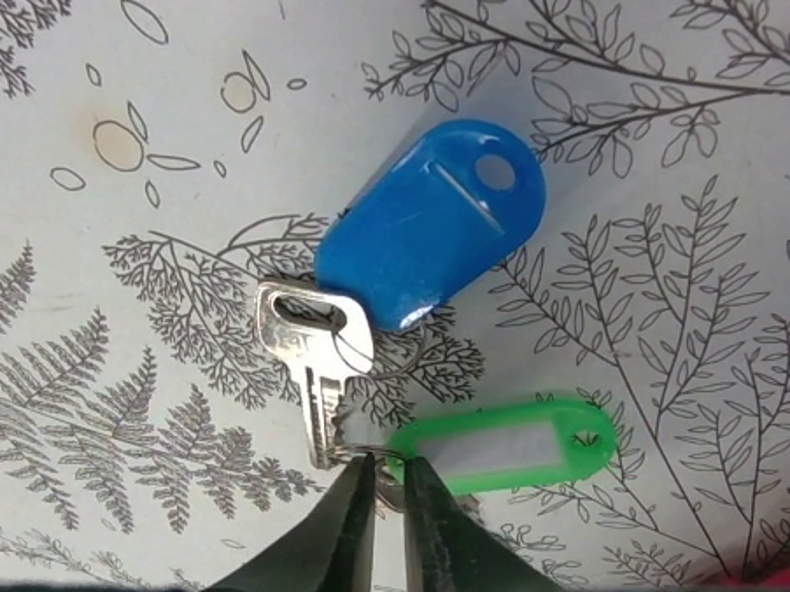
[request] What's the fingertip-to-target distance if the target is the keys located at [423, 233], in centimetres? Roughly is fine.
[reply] roughly 6 cm
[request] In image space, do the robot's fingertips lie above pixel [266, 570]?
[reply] yes
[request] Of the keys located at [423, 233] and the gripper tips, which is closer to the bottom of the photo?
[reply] the gripper tips
